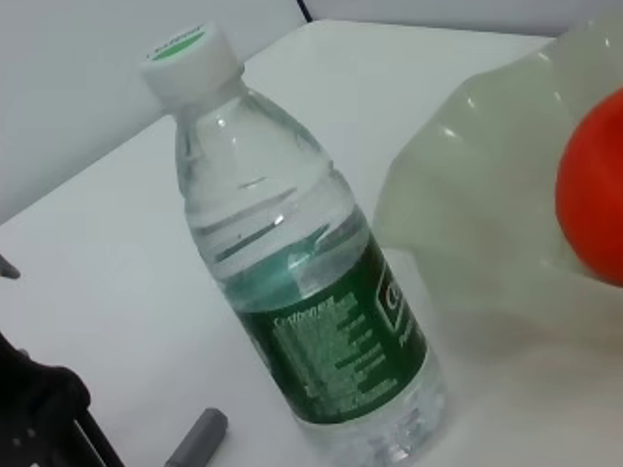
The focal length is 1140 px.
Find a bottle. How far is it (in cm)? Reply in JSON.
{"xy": [290, 251], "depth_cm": 39.8}
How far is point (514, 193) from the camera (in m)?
0.528
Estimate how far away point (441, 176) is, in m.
0.519
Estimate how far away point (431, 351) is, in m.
0.445
